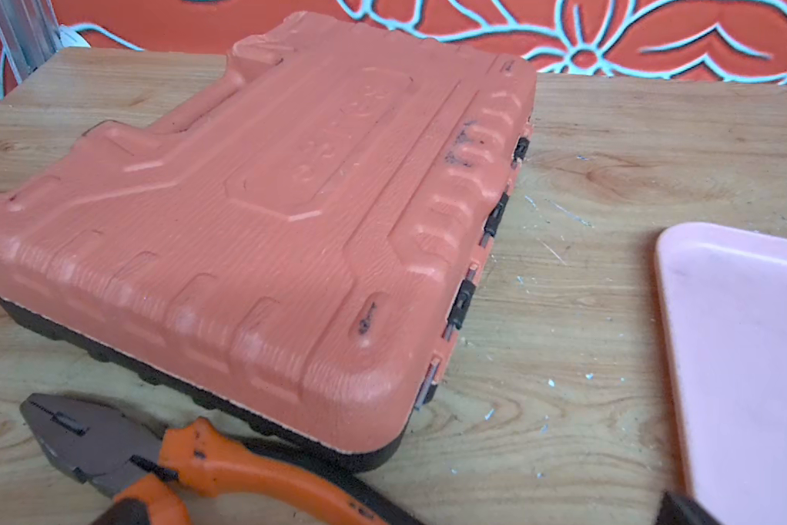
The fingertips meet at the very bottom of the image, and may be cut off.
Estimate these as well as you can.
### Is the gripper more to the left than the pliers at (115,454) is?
no

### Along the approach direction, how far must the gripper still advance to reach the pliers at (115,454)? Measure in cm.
roughly 6.8 cm

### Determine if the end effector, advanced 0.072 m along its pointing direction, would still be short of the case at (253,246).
yes

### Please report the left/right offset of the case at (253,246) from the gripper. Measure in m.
0.056 m left

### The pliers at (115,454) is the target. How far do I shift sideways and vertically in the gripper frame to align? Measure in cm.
10.1 cm left; 6.2 cm down

